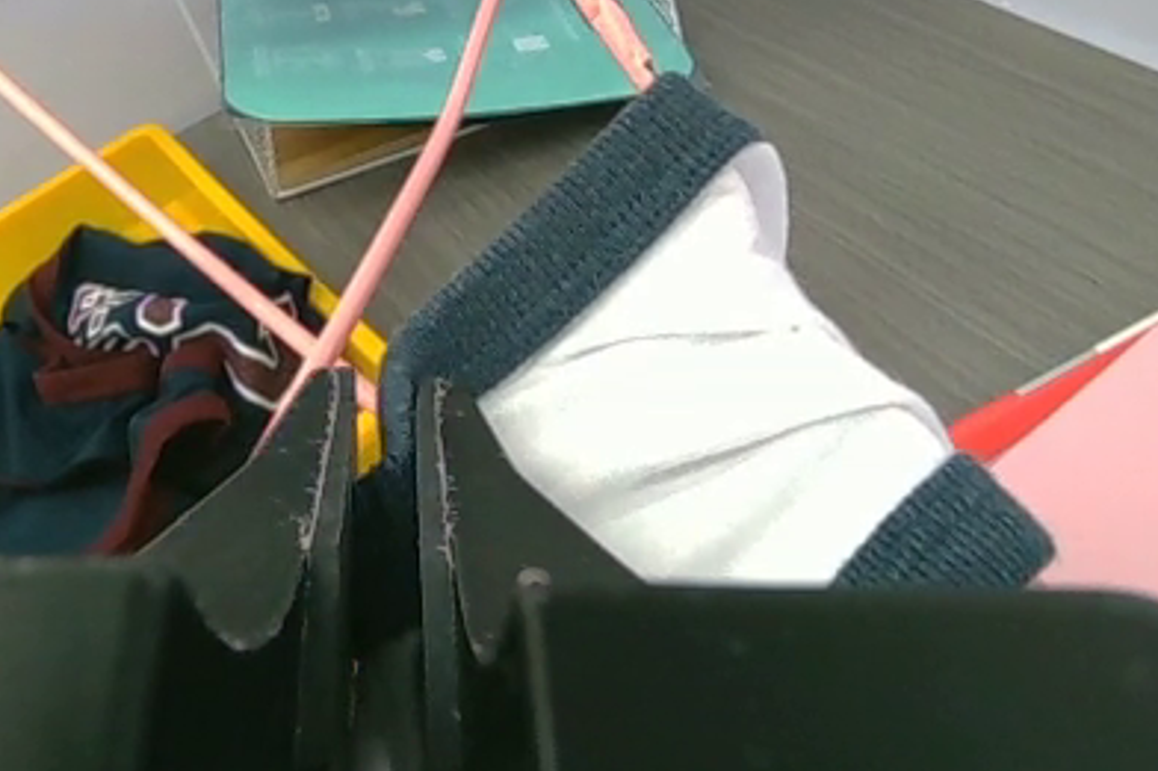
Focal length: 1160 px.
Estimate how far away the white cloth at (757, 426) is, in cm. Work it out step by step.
Real span ≈ 4.3 cm
Opposite edges: (619, 281), (864, 538)
Span in pixels = √((864 − 619)² + (538 − 281)²) = 355 px
Depth = focal length × real span / span in pixels = 1160 × 4.3 / 355 = 14.1 cm
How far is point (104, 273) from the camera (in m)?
0.648
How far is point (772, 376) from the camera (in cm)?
14.4
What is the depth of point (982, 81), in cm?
68.3
